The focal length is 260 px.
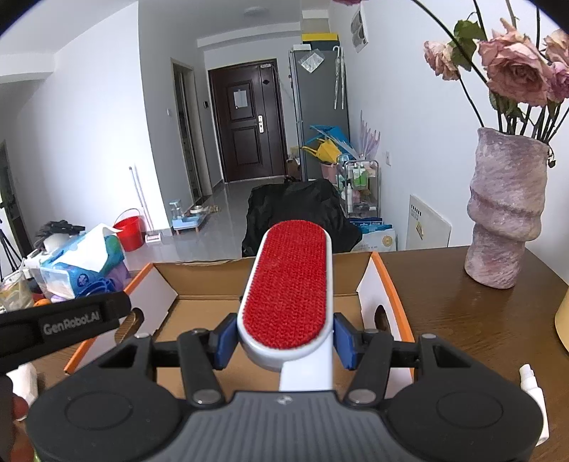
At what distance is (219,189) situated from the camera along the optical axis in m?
4.110

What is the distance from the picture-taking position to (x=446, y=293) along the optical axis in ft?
1.130

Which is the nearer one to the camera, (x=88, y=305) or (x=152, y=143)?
(x=88, y=305)

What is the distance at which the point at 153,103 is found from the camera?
2166 millimetres

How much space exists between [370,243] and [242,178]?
3.514 m

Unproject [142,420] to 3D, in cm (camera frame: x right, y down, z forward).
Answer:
(-3.1, 3.5, 4.3)

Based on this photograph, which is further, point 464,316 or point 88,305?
point 464,316

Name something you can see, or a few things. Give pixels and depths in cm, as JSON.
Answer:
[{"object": "wooden bench", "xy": [462, 320], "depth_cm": 29.2}, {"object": "vase", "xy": [505, 209], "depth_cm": 26.8}, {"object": "red-faced lint brush", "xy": [288, 287], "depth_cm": 14.6}]

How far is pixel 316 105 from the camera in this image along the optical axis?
8.041ft

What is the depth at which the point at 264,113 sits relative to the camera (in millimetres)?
4007

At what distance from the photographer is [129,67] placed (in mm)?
1767

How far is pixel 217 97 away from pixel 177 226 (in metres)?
2.665

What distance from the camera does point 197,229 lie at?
2717mm

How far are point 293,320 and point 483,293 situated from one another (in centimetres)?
36.7

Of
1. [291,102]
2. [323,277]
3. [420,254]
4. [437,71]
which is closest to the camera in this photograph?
[323,277]

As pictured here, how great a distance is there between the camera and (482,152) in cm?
28.1

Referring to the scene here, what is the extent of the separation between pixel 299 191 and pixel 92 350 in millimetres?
1301

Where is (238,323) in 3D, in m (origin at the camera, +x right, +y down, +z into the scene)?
(-0.024, 0.033, 0.126)
